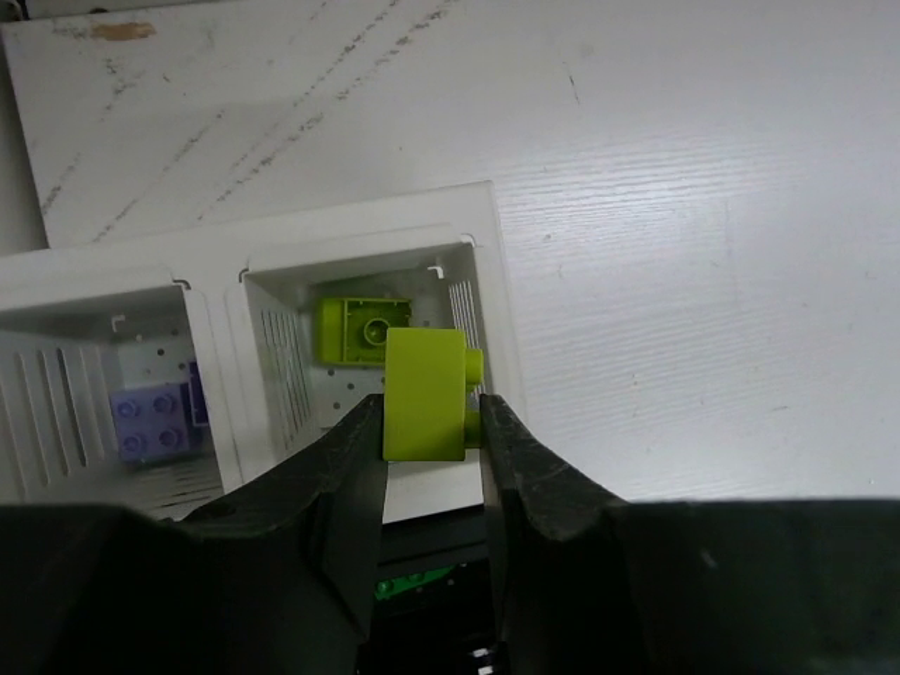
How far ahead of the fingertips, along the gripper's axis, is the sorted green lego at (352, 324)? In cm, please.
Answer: 9.2 centimeters
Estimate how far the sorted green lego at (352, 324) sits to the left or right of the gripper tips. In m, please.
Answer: left 0.042 meters
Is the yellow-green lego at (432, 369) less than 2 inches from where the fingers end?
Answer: yes
